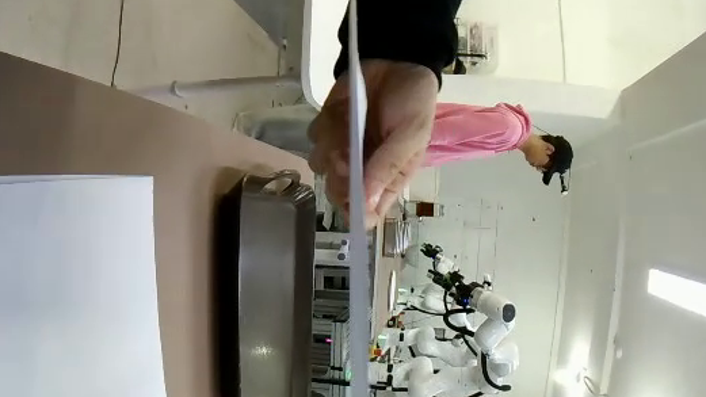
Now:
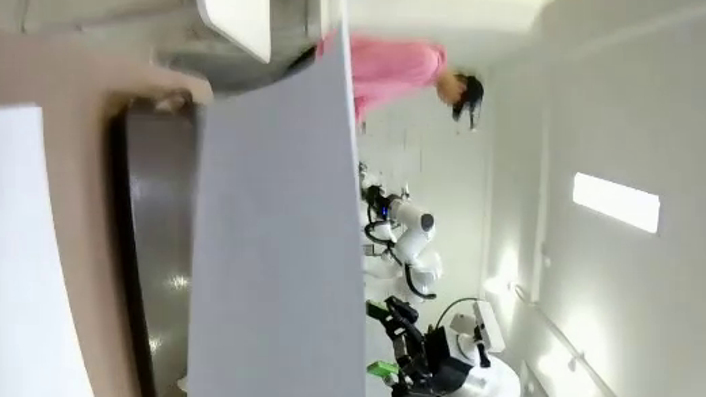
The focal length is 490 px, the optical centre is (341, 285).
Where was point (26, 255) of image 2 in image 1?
[129, 333]
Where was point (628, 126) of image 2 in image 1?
[704, 216]
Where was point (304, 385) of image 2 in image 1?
out of view
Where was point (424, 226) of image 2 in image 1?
[505, 317]
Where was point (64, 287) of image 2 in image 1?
[163, 369]
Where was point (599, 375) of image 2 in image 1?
out of view
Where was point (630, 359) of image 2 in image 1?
out of view
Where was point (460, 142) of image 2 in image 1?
[535, 230]
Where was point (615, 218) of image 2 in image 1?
[689, 311]
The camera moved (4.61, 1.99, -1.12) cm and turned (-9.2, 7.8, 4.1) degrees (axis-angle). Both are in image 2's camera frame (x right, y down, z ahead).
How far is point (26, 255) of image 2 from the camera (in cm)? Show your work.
In image 1: (129, 333)
Lens distortion: too large to triangulate
Estimated depth: about 33.3 cm
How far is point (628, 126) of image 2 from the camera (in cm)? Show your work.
In image 1: (704, 216)
Lens distortion: too large to triangulate
Estimated depth: about 243.3 cm
